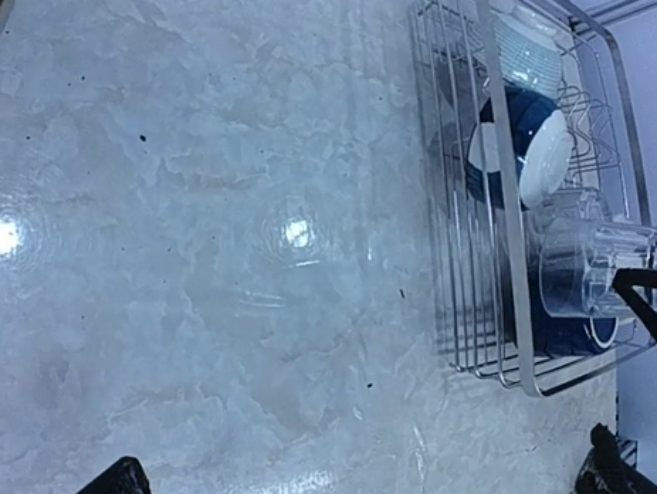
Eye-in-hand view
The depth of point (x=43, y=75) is 0.27 meters.
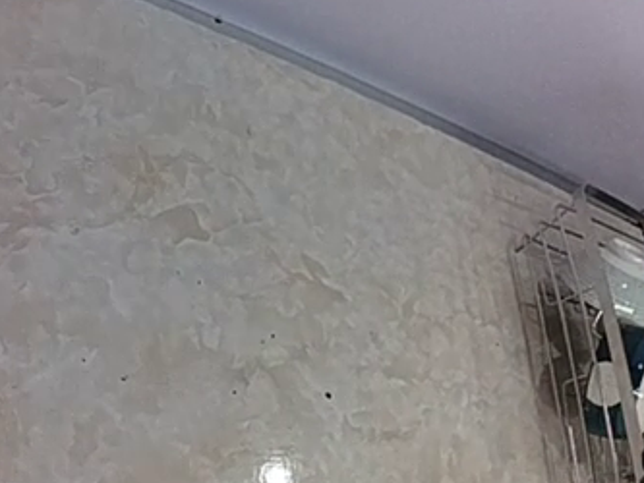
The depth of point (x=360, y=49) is 0.64 meters.
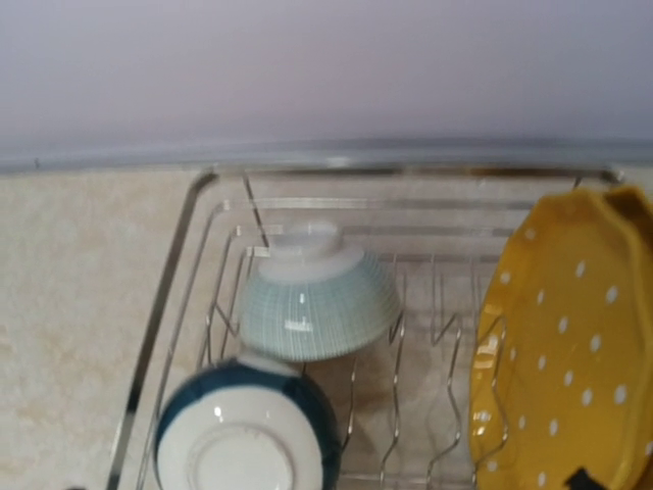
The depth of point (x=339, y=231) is 0.34 meters.
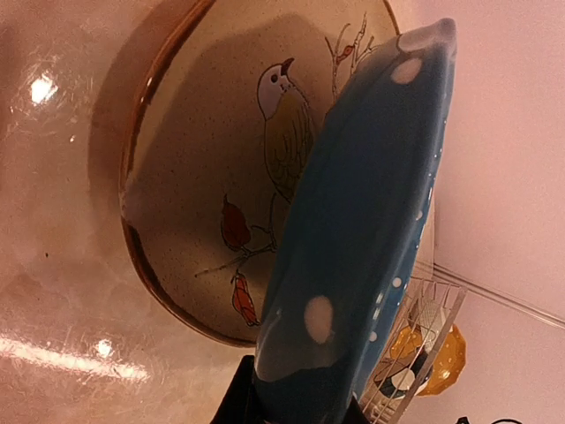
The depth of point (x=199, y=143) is 0.10 meters.
